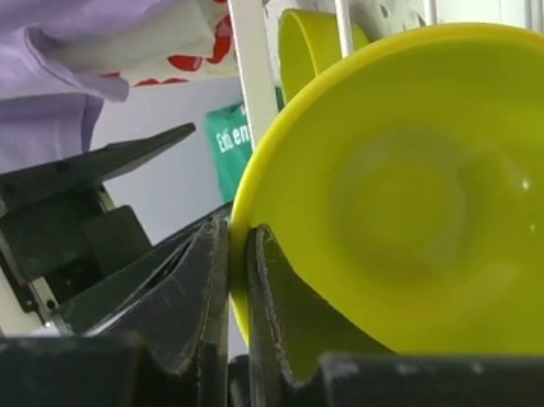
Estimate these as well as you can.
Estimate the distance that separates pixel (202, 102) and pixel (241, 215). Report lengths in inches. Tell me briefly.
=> approx 29.5 in
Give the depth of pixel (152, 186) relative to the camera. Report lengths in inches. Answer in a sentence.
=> It's 35.2 in away.
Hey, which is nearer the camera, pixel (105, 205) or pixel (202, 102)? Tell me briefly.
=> Looks like pixel (105, 205).
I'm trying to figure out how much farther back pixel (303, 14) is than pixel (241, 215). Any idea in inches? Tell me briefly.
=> Roughly 9.2 in farther from the camera.
